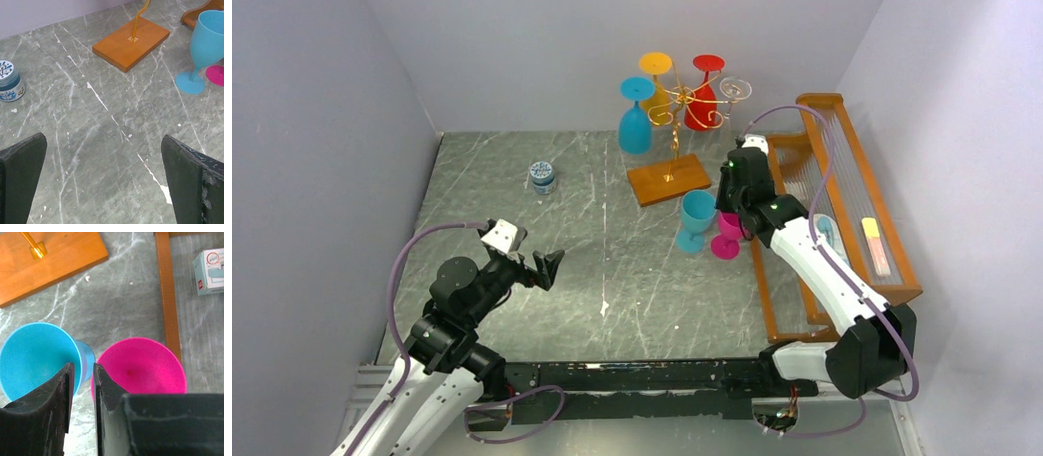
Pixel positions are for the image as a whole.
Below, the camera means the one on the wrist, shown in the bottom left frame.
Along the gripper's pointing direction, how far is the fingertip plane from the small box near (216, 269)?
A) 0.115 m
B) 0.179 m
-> B) 0.179 m
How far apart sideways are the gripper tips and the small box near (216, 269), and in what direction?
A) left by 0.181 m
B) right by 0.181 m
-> B) right by 0.181 m
